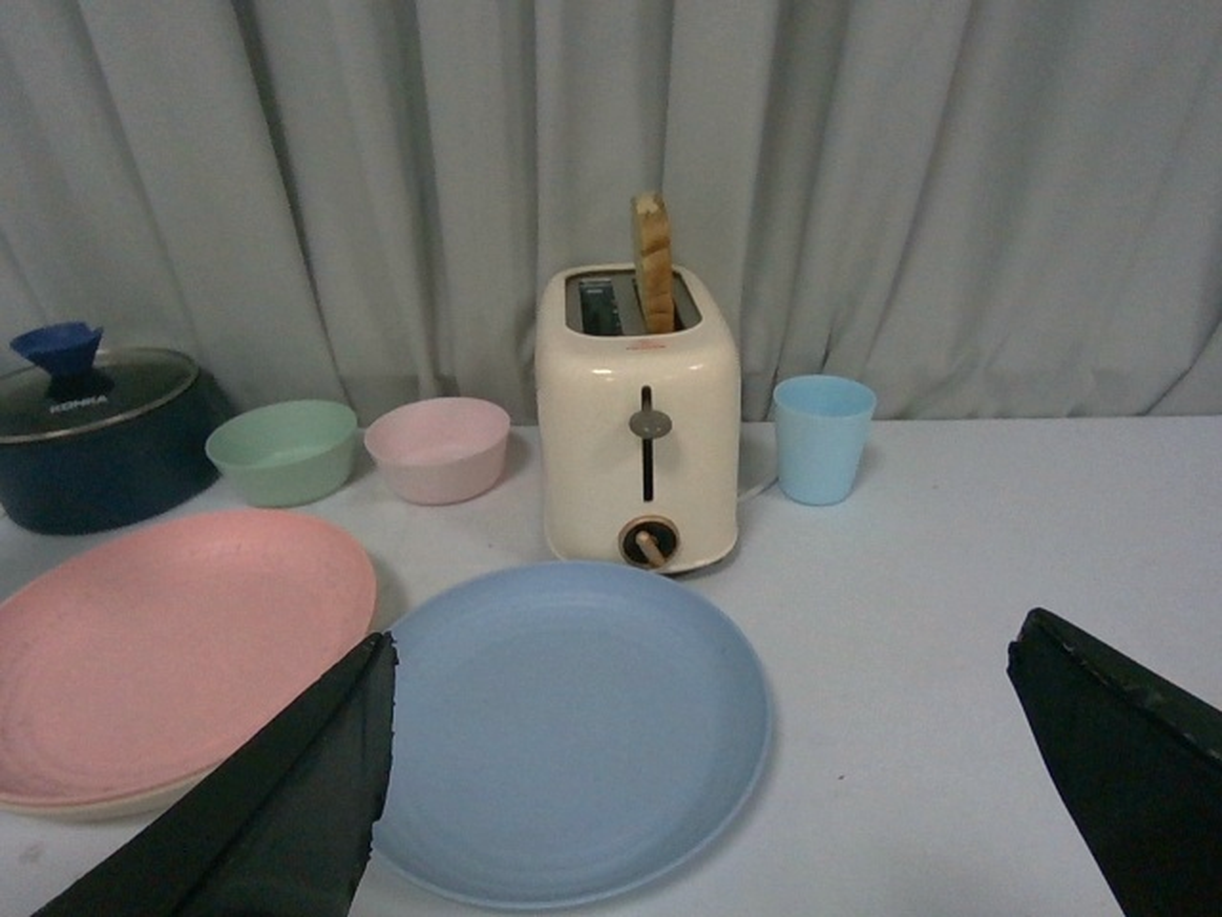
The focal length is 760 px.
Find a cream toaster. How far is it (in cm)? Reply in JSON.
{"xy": [638, 405], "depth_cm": 44.6}
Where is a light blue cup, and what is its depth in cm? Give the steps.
Pixel: (821, 400)
Endpoints: (824, 375), (824, 505)
Size in pixels = 505 − 375 = 130 px
True size ≈ 10.5 cm
Distance from the camera = focal length × true size ÷ size in pixels = 760 × 10.5 ÷ 130 = 61.4 cm
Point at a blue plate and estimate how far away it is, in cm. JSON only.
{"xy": [583, 711], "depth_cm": 42.0}
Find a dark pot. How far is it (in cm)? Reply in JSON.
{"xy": [104, 440], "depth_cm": 56.0}
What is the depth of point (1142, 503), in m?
0.597
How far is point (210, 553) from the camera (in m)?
0.540
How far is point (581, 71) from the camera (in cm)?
54.1
